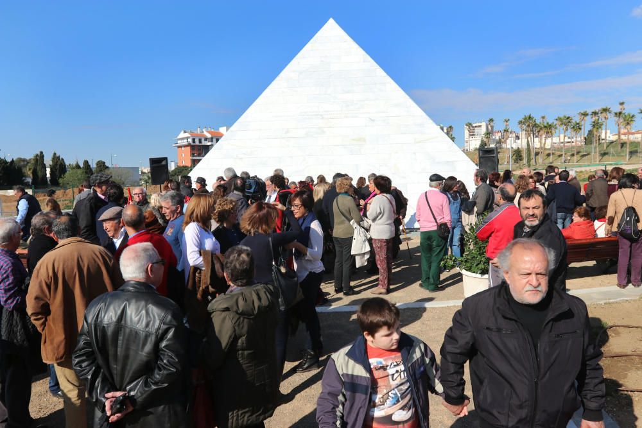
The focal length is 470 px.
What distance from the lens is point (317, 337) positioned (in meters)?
4.14

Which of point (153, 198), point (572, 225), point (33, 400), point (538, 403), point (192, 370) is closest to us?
point (538, 403)

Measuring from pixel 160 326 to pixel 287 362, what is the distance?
2.39m

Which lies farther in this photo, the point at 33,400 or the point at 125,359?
the point at 33,400

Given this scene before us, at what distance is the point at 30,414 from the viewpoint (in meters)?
3.58

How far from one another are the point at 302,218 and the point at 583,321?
290 centimetres

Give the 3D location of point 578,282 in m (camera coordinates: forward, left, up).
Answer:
(6.59, -3.60, -0.95)

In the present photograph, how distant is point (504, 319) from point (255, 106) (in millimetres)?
14270

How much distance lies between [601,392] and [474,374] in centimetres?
52

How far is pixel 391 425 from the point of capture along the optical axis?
81.7 inches

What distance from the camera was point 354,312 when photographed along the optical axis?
18.0 ft

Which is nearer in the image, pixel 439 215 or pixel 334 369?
pixel 334 369

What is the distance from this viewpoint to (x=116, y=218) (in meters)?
3.85

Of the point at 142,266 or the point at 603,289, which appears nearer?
the point at 142,266

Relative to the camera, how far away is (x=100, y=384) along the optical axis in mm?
2199

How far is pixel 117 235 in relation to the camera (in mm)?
3936

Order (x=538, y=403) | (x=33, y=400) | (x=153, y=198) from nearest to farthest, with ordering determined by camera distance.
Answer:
1. (x=538, y=403)
2. (x=33, y=400)
3. (x=153, y=198)

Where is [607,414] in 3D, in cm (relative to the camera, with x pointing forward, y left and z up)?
(304, -185, -130)

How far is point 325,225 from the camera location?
22.6 ft

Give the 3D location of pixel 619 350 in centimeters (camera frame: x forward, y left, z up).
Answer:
(402, -255, -116)

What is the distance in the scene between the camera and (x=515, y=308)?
201cm

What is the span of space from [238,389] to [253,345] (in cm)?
23

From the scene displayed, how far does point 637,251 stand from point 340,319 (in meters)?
3.88
